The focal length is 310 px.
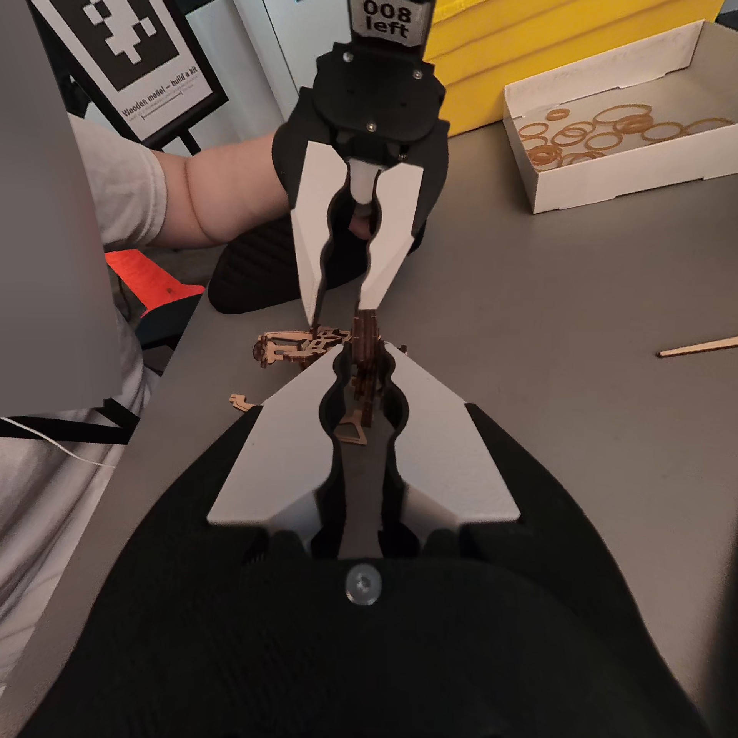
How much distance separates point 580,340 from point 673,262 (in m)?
0.08

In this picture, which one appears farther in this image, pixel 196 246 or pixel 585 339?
pixel 196 246

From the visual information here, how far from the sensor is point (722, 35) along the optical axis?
265 millimetres

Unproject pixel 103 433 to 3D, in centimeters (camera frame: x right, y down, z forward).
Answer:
(-21.9, 5.3, 25.5)

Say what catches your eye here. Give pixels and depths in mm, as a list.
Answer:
- yellow bin [519, 52]: 305 mm
- framed marker sign [132, 63]: 565 mm

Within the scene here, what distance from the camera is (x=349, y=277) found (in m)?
0.28

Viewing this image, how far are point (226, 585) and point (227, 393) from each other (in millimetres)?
220

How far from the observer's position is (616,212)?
0.23 m

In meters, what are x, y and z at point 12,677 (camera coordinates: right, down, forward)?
(-0.202, 0.174, 0.175)

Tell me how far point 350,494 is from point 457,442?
0.373 ft

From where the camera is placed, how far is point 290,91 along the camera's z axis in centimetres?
210.5

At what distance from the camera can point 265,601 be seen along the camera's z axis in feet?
0.16

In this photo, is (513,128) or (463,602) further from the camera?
(513,128)

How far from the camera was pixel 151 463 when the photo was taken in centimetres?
23.3

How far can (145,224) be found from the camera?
0.33 m

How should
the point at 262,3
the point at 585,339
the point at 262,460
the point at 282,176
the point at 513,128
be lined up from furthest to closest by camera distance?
the point at 262,3 → the point at 513,128 → the point at 282,176 → the point at 585,339 → the point at 262,460

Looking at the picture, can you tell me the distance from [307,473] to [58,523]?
0.30 meters

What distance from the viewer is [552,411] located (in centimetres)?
16.9
